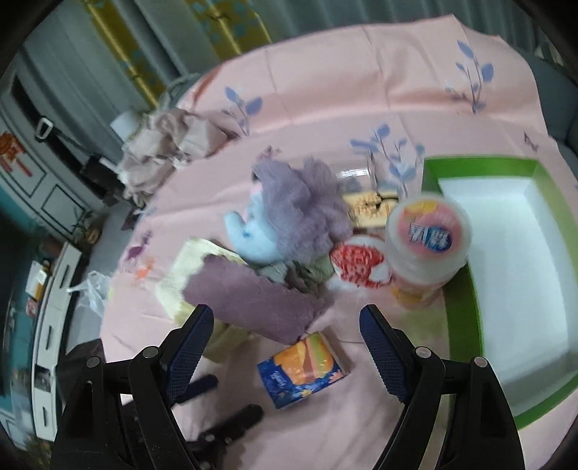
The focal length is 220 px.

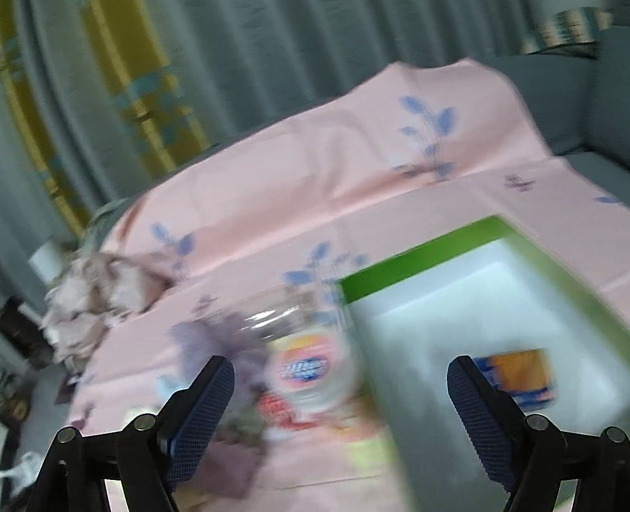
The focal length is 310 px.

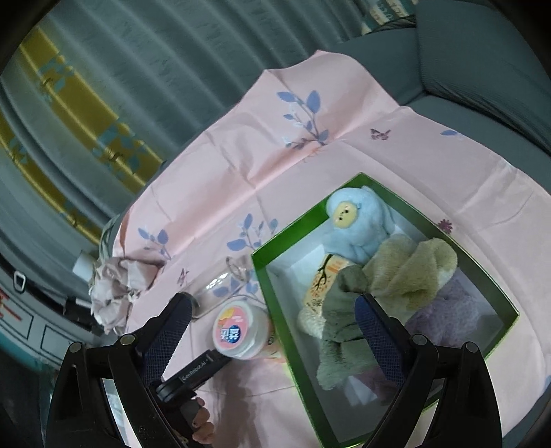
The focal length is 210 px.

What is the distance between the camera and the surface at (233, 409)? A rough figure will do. 237 mm from the camera.
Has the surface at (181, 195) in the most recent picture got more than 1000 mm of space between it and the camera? No.
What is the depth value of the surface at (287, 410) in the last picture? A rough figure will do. 203 mm from the camera.
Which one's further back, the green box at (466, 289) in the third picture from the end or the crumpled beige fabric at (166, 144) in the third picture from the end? The farther one is the crumpled beige fabric.
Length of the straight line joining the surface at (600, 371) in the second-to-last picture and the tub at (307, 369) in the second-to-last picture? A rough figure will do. approx 263 mm
